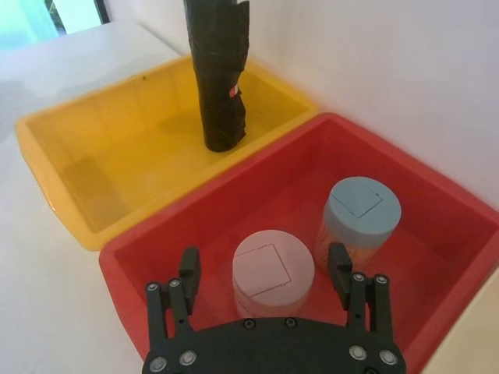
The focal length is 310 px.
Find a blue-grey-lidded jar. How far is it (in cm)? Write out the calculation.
Pixel: (362, 209)
Edges: (323, 218), (391, 234)
Size in the image = sqrt((391 - 323)^2 + (234 - 218)^2) = 70 px
True size ≈ 4.3 cm
Depth = focal length * true size / size in the image = 310 * 4.3 / 70 = 19.0 cm
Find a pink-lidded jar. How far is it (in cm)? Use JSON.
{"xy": [273, 269], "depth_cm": 17.2}
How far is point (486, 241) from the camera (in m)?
0.207
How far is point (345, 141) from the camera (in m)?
0.278
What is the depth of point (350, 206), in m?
0.197
